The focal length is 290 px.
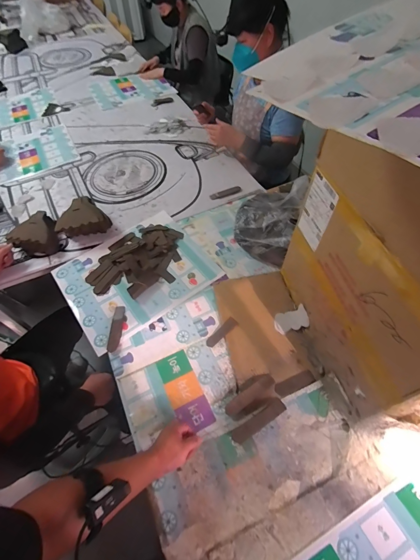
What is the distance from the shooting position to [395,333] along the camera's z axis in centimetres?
48.5

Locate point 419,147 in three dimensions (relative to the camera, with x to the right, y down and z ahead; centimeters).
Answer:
(16.8, -10.6, 22.9)

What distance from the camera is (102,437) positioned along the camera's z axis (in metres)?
1.160

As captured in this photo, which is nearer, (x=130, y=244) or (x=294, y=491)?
(x=294, y=491)

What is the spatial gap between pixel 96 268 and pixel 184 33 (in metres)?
1.537

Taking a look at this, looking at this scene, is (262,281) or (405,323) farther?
(262,281)

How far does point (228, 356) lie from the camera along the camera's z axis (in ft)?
2.541

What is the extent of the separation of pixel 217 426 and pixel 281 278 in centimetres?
46.4

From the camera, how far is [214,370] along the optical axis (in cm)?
75.8

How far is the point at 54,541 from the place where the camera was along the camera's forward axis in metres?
0.384

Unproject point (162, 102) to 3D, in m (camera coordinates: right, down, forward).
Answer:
(-0.258, -0.961, 1.552)

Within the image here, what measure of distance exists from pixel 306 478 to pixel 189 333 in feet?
1.414

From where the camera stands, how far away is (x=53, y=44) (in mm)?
2111

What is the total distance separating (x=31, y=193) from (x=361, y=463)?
4.676 feet

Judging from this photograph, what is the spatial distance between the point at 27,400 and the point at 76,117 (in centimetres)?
139.3

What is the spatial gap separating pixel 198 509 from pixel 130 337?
432mm

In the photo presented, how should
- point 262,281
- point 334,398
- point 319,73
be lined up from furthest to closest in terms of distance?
point 262,281 > point 334,398 > point 319,73

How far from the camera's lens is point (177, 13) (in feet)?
5.202

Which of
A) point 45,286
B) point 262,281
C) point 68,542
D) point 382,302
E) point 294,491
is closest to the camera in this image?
point 68,542

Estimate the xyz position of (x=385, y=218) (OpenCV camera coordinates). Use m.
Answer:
(0.285, -0.100, 0.465)

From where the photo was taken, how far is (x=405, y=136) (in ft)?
0.786

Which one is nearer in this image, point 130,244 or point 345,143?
point 345,143

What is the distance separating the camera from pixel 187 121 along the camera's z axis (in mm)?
1439
